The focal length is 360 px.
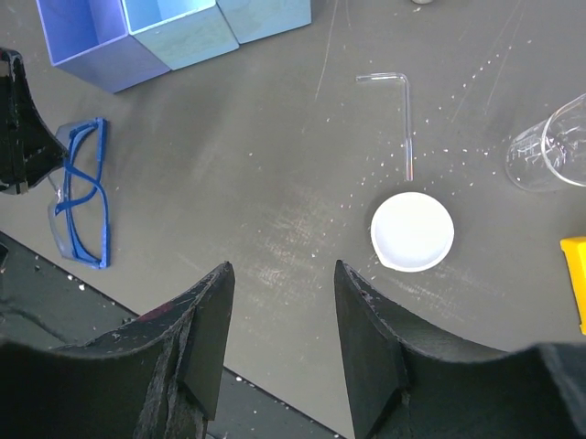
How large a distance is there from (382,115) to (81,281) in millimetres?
339

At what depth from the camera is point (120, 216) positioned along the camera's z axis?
360 millimetres

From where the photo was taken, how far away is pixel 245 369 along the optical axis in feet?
1.105

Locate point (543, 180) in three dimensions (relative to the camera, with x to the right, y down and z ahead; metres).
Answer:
(0.183, -0.031, 0.259)

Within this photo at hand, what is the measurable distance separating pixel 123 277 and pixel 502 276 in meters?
0.353

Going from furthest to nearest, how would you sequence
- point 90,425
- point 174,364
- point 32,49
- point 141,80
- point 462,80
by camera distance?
1. point 32,49
2. point 141,80
3. point 462,80
4. point 174,364
5. point 90,425

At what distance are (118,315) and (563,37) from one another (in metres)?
0.477

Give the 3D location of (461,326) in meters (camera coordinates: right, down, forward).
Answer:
(0.145, 0.090, 0.308)

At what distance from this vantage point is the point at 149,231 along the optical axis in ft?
1.164

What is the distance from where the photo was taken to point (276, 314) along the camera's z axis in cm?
33.3

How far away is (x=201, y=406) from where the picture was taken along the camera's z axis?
0.094 metres

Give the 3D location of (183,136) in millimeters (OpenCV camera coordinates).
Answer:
(-107, -84, 351)

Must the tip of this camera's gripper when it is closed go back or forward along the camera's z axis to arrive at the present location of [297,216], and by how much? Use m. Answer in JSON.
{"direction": "forward", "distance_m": 0.183}

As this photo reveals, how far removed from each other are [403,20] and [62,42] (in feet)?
0.987

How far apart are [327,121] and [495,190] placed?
159 millimetres

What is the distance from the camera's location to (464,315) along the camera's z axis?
0.307 metres

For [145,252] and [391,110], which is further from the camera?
[145,252]

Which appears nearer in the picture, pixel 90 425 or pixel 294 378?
pixel 90 425

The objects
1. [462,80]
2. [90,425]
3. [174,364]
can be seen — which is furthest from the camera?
[462,80]

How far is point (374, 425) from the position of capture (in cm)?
8.0

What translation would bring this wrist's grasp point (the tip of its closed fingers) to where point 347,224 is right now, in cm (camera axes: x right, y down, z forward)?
(5.3, -1.8, 17.5)

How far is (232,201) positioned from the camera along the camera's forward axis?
0.342 m

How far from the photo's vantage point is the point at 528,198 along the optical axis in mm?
301

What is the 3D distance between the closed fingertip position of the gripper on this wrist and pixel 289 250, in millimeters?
183

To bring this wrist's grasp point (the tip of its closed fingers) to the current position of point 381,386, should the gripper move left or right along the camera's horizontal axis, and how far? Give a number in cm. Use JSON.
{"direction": "right", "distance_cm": 2.2}

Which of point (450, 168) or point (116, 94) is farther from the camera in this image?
point (116, 94)
